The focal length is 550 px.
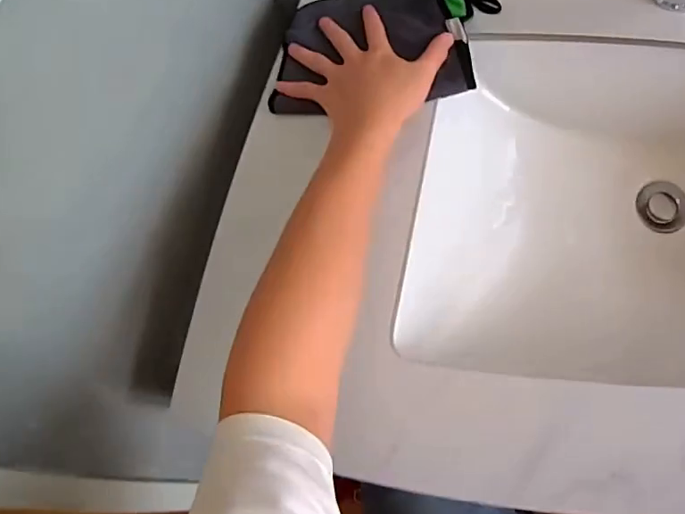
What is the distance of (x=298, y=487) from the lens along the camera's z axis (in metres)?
0.262

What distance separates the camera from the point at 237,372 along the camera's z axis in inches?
12.73

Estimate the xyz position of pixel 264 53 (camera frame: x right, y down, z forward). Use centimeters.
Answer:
(-8.6, -21.0, 54.5)

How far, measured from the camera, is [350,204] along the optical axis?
38.2cm

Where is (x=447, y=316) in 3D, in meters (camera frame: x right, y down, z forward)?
(0.080, 0.046, 0.416)

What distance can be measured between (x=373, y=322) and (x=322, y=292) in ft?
0.210

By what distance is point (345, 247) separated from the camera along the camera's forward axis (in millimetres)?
373

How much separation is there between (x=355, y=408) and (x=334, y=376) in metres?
0.048

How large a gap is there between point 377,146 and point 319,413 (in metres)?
0.199

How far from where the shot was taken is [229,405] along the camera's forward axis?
314 millimetres

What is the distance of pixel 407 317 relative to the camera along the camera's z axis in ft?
1.366

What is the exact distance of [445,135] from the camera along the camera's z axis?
0.460 m

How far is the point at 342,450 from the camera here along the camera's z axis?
37.5 centimetres

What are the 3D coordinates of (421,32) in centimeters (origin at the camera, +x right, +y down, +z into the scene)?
(6.8, -20.2, 46.3)

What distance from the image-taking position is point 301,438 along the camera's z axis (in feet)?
0.927
